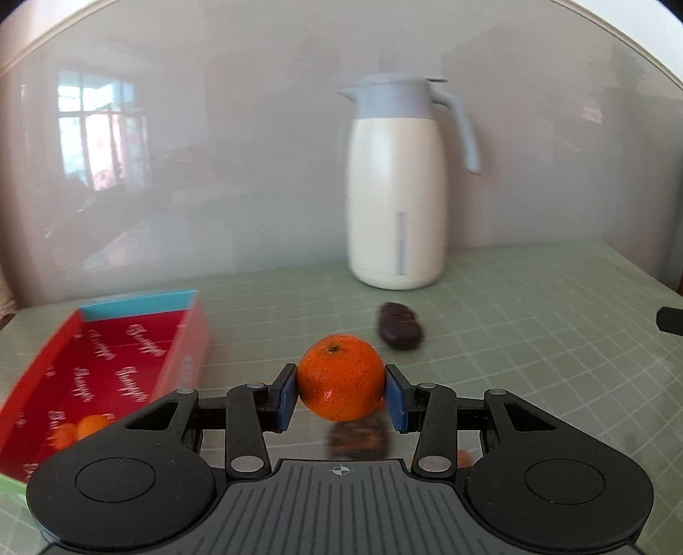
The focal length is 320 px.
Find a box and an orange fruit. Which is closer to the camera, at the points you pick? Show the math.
Box: pixel (117, 355), depth ≈ 29.5 cm
Orange fruit: pixel (340, 374), depth ≈ 12.5 cm
Depths: 12.5 < 29.5
Answer: orange fruit
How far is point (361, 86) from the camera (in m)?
0.316
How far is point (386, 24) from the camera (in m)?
0.349
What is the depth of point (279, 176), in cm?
44.4
